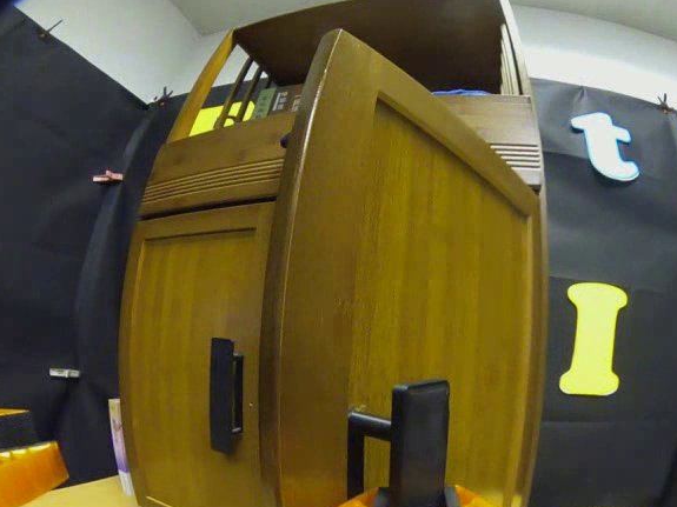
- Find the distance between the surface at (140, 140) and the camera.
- 115.6 cm
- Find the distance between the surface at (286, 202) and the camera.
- 15.9 cm
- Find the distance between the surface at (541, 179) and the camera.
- 33.9 cm
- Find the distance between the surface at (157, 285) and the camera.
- 47.2 cm
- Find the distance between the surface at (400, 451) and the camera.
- 10.5 cm
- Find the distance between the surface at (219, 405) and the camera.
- 37.2 cm
